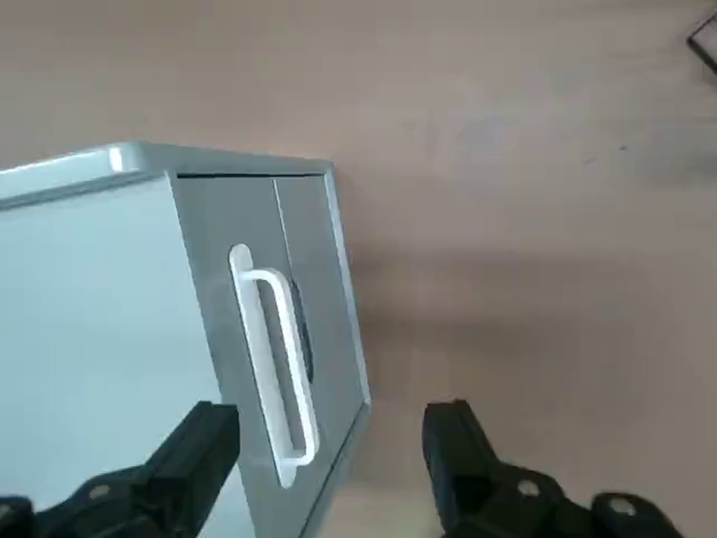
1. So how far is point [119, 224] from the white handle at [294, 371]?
~16.2 centimetres
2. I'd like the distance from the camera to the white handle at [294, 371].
~34.0 centimetres
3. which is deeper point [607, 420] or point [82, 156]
Point [607, 420]
